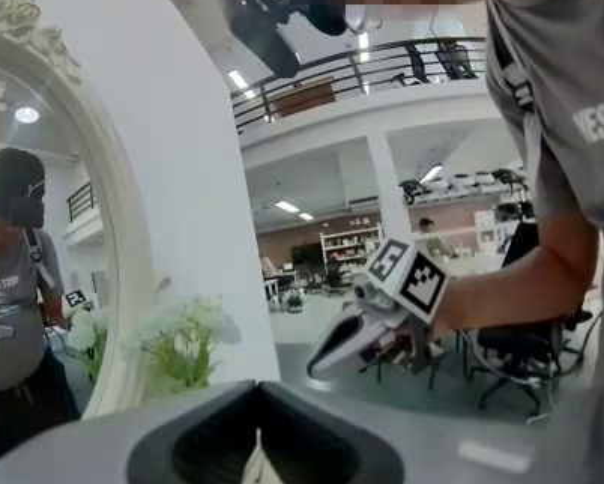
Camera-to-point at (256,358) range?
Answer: 72.3 centimeters.
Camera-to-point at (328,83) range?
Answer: 293.9 centimeters.
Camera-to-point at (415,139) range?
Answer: 304.4 centimeters.
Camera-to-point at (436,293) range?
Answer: 24.1 centimeters.
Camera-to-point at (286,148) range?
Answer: 283.7 centimeters.
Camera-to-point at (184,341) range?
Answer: 24.6 centimeters.
